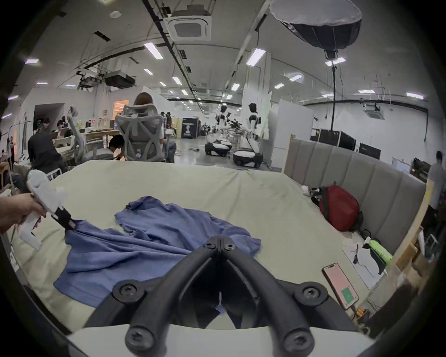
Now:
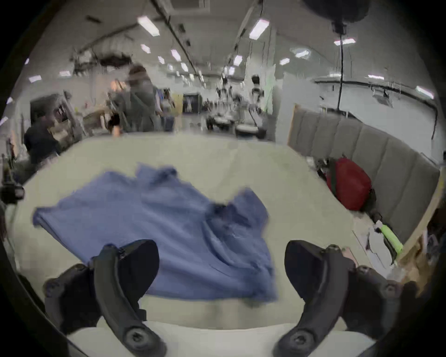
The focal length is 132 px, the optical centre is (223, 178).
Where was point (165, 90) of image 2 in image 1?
[167, 116]
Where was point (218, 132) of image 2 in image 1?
[217, 157]
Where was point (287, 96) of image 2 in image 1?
[282, 122]
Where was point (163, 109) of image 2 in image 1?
[166, 136]
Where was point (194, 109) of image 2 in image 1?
[192, 133]
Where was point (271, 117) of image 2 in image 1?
[267, 142]
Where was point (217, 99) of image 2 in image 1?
[215, 124]
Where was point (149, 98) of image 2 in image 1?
[154, 127]
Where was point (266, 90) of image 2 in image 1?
[262, 116]
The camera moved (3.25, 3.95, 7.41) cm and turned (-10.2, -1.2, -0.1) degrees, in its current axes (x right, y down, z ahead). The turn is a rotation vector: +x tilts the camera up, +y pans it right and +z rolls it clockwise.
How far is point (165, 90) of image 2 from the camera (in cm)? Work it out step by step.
Match in image 1: (167, 116)
Lens distortion: too large to triangulate
Estimated depth ≈ 166.1 cm
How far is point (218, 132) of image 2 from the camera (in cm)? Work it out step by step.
Match in image 1: (217, 157)
Lens distortion: small
With the camera's turn undone = (217, 157) rotated by (10.2, 1.2, 0.1) degrees = (220, 132)
Parallax in x = 220 − 218 = 2 px, too small to triangulate
Estimated depth ≈ 348.5 cm
